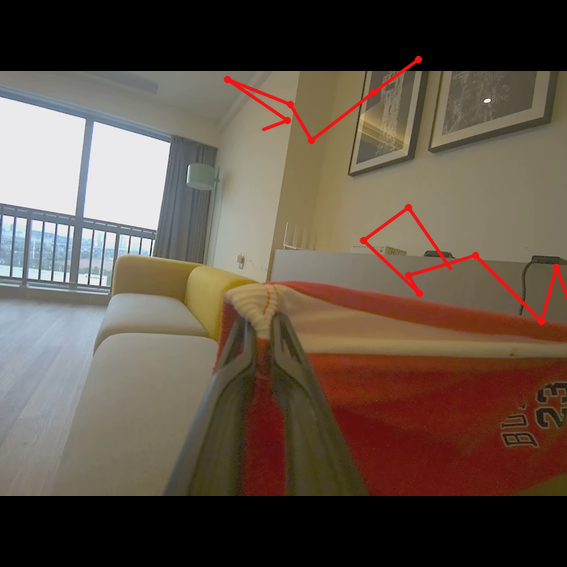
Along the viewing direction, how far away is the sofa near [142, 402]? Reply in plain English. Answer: The camera is separated from the sofa near [142, 402] by 75 cm.
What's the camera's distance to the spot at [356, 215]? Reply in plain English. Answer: The range from the camera to the spot at [356, 215] is 168 cm.
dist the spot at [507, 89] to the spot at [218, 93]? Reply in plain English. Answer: Taking depth into account, the spot at [507, 89] and the spot at [218, 93] are 277 cm apart.
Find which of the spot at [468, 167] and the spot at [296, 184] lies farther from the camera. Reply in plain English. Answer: Depth comparison of the spot at [468, 167] and the spot at [296, 184]: the farther is the spot at [296, 184].
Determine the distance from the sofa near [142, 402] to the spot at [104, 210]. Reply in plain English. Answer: The real-world distance between the sofa near [142, 402] and the spot at [104, 210] is approximately 334 cm.
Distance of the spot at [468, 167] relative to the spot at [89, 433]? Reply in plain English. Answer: The segment joining the spot at [89, 433] and the spot at [468, 167] has a length of 151 cm.
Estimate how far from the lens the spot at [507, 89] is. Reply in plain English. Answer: The estimated depth of the spot at [507, 89] from the camera is 105 cm.
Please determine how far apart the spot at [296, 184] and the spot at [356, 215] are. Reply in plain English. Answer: Between the spot at [296, 184] and the spot at [356, 215], the distance is 50 cm.
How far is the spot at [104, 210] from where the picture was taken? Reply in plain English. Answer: Seen from the camera, the spot at [104, 210] lies at a depth of 332 cm.
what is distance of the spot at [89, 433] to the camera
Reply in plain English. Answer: The spot at [89, 433] has a depth from the camera of 60 cm.
